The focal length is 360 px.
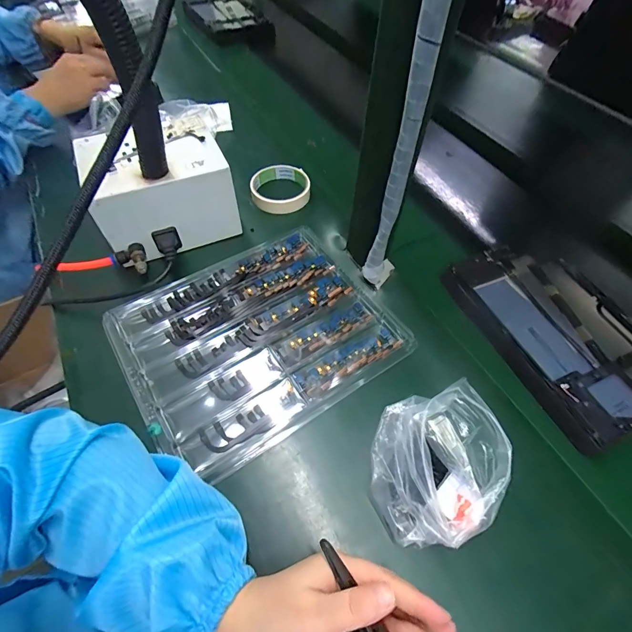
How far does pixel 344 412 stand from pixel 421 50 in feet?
1.007

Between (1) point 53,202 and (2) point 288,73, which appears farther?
(2) point 288,73

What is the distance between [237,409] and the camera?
0.352m

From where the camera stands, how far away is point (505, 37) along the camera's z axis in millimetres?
1034

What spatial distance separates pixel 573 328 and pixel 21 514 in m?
0.527

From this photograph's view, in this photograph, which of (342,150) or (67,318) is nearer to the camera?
(67,318)

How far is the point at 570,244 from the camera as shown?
33.86 inches

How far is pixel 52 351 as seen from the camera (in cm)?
70.3

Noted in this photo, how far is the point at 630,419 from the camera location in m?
0.346

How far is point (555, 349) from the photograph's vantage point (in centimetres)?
38.7

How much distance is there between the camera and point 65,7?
0.853 metres

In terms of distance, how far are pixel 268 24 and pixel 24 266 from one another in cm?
79.0

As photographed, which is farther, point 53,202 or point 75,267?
point 53,202

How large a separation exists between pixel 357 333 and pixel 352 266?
99mm

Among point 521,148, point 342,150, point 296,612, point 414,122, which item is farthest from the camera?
point 521,148

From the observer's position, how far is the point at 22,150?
0.557 meters

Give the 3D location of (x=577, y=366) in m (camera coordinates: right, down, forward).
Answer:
(0.274, 0.053, 0.376)

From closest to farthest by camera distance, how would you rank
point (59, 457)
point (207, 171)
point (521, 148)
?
point (59, 457), point (207, 171), point (521, 148)

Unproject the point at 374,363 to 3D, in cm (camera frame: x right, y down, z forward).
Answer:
(6.3, 5.2, 38.7)

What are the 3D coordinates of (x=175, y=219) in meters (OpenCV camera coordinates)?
(-0.169, -0.115, 0.432)

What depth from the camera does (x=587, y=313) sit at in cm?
41.7

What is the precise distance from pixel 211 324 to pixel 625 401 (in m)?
0.433

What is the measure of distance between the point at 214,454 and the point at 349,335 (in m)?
0.184
